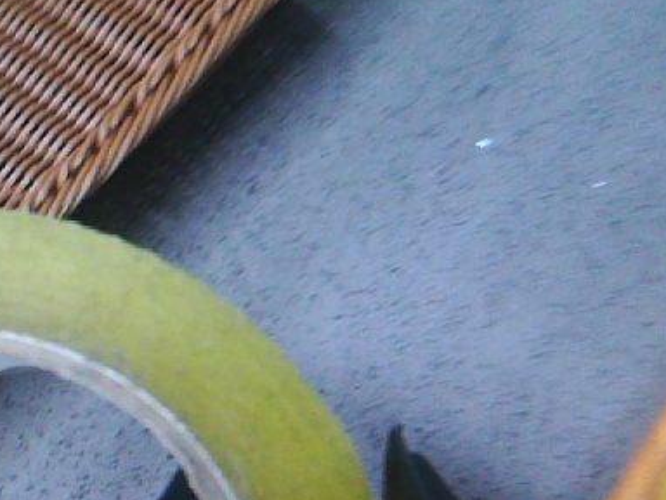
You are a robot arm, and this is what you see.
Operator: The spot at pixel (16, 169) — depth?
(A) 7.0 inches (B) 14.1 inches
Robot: B
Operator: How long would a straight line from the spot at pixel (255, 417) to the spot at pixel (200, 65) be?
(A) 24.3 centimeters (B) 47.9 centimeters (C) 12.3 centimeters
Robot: A
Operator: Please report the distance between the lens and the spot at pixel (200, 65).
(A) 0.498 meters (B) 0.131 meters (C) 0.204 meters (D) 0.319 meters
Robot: D
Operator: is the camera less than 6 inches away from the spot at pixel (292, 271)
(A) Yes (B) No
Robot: B
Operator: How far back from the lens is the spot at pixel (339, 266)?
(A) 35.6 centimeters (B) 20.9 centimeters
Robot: A
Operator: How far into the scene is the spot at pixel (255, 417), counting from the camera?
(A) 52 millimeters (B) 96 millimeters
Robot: B
